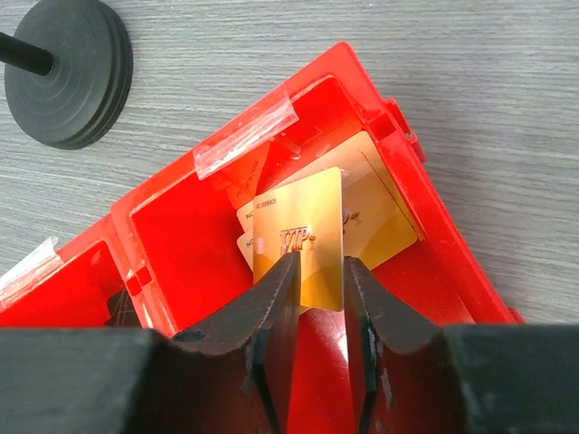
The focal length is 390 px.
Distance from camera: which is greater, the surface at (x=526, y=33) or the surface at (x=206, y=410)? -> surface at (x=526, y=33)
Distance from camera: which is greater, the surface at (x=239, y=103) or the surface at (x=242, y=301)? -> surface at (x=239, y=103)
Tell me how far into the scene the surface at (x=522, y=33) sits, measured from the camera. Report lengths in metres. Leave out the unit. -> 0.179
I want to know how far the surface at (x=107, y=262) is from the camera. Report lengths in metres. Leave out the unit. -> 0.202
